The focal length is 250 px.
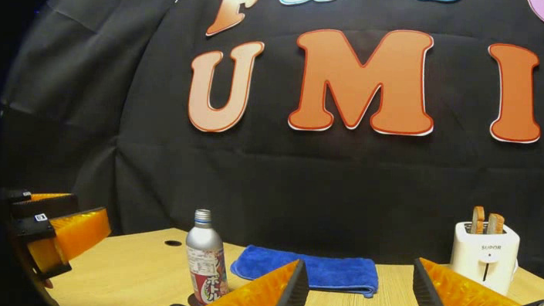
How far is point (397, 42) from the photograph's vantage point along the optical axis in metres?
0.51

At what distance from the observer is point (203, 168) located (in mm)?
769

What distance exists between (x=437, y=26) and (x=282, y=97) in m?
0.47

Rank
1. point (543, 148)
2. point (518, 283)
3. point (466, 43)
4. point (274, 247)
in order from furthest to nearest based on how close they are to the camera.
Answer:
point (274, 247), point (466, 43), point (543, 148), point (518, 283)

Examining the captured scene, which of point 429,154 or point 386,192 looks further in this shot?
point 386,192

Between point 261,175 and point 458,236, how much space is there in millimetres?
502

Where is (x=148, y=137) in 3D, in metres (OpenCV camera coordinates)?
(-0.525, -0.072, 0.928)

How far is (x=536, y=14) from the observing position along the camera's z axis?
0.888 ft

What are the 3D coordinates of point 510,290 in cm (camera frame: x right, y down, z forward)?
(41.3, 31.5, 22.4)

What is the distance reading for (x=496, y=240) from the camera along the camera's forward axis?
23.8 cm

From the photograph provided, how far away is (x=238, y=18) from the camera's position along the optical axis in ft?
2.50

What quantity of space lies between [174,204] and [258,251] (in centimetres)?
41.0

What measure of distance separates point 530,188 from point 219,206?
0.87m

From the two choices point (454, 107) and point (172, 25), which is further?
point (172, 25)

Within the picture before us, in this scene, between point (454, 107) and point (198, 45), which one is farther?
point (198, 45)

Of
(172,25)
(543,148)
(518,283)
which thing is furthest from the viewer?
(172,25)

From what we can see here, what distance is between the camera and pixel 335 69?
58.2 cm

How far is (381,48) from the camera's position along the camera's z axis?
20.68 inches

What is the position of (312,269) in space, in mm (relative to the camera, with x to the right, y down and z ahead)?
(72, 299, 501)

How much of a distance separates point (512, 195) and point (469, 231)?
183mm

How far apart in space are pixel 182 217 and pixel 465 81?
981 mm

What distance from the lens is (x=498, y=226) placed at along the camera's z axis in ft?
0.91

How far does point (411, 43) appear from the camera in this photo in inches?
19.19
